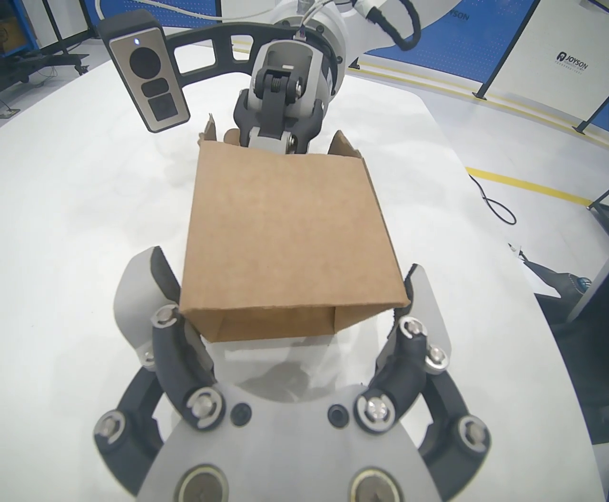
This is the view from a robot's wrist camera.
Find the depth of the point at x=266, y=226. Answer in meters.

0.091

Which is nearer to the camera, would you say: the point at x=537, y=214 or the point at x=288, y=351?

point at x=288, y=351

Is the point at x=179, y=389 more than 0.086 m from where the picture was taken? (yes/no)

No.

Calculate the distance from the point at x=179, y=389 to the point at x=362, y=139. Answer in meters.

0.350

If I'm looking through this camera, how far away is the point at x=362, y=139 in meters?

0.316

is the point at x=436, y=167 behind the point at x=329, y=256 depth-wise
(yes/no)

Yes.

